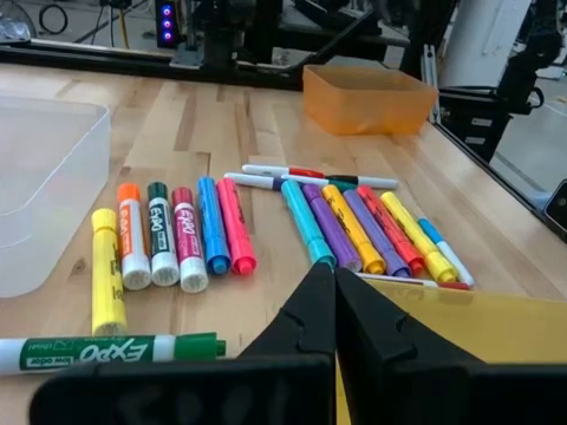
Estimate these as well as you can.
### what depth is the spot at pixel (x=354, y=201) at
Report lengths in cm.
37.0

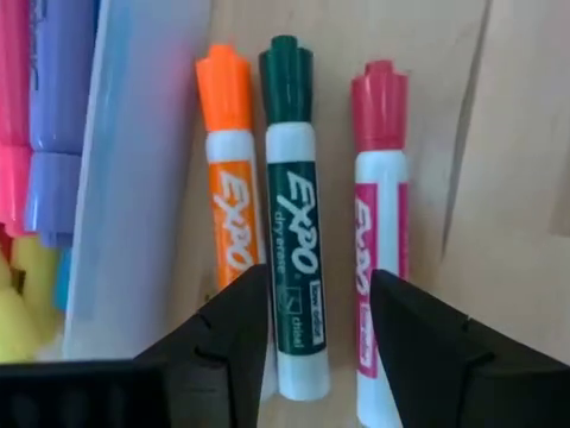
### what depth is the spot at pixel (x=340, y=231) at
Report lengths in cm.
13.9

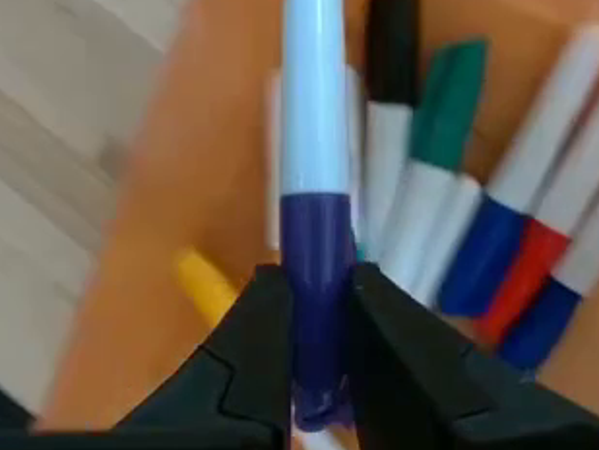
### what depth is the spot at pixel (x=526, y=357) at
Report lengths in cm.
18.4

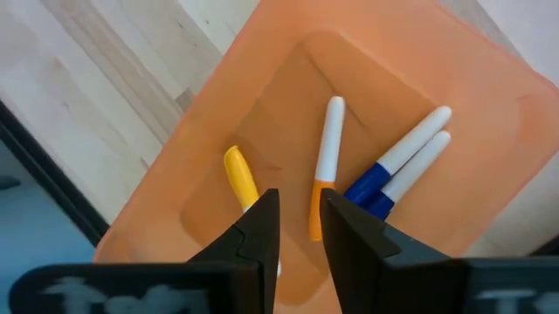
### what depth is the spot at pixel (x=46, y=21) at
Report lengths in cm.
18.8

